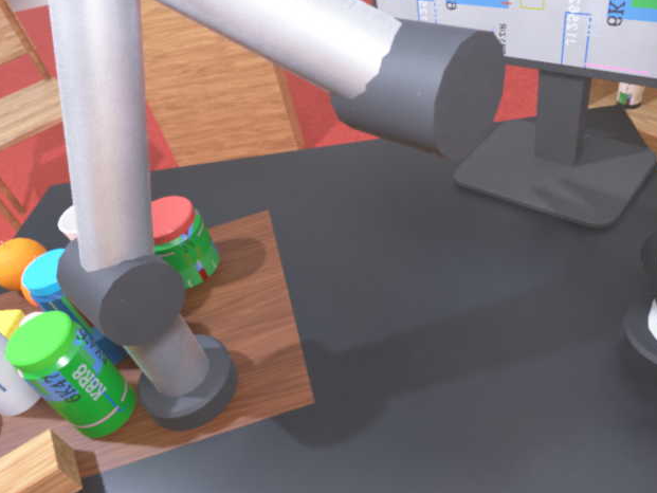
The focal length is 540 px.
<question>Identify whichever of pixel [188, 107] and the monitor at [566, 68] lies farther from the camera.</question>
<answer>pixel [188, 107]</answer>
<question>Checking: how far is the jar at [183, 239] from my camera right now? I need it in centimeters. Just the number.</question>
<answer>66.8</answer>
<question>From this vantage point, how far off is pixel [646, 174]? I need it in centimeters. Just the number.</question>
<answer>67.9</answer>
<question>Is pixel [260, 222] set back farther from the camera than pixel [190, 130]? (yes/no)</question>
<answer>no</answer>
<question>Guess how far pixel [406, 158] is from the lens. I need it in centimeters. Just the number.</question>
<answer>82.8</answer>
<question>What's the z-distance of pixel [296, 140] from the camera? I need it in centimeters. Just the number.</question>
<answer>216.7</answer>
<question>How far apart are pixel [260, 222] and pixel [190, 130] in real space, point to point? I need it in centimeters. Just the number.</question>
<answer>148.7</answer>
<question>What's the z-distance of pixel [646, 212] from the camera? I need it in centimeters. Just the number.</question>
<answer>64.5</answer>
